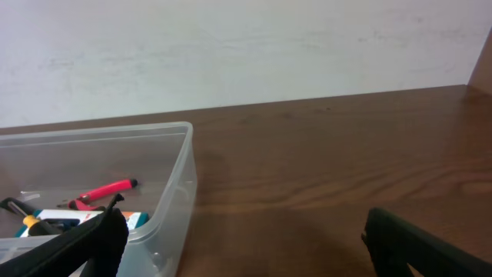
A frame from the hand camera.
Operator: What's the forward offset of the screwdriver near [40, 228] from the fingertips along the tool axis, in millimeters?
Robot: About 122 mm.
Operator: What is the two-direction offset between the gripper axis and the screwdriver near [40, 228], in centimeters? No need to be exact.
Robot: 21 cm left; 12 cm down.
